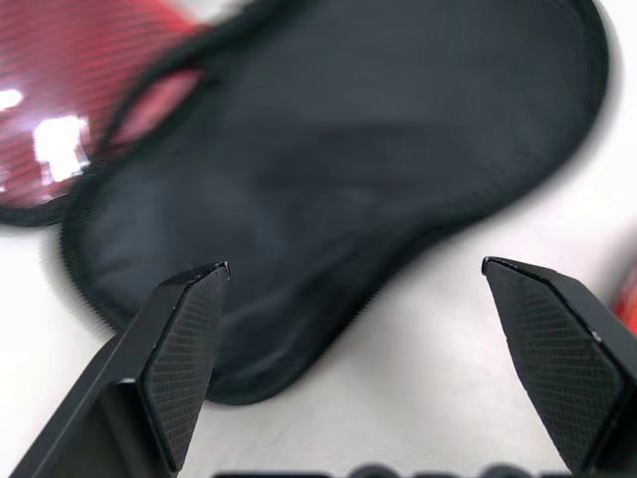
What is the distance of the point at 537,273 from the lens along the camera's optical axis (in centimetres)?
8.3

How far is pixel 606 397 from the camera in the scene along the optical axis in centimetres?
6.1

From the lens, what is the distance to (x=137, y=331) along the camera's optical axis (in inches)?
2.64

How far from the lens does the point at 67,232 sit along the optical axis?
163 millimetres

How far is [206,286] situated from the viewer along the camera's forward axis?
88 millimetres

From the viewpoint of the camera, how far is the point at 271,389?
141 mm

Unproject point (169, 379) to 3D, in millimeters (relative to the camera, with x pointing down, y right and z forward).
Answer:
(24, -24, 66)

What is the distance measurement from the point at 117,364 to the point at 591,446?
0.08 metres

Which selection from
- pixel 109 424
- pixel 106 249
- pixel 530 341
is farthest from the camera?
pixel 106 249

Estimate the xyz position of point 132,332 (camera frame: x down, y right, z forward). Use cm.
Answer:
(1.6, -3.1, 6.7)

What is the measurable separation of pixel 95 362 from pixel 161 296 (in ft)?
0.06

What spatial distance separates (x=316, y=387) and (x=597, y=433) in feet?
0.31

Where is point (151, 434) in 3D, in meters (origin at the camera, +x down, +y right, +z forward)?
(0.031, -0.026, 0.062)

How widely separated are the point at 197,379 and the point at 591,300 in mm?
78

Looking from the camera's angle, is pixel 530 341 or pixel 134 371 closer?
pixel 134 371

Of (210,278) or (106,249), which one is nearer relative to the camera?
(210,278)

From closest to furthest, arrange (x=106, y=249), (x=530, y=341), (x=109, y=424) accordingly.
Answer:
(x=109, y=424)
(x=530, y=341)
(x=106, y=249)

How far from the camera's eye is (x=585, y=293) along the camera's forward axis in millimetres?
75

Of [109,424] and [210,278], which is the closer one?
[109,424]

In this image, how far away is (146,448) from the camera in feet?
0.20

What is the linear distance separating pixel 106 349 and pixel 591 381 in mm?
80

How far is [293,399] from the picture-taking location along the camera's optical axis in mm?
142

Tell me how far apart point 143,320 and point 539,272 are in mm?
80
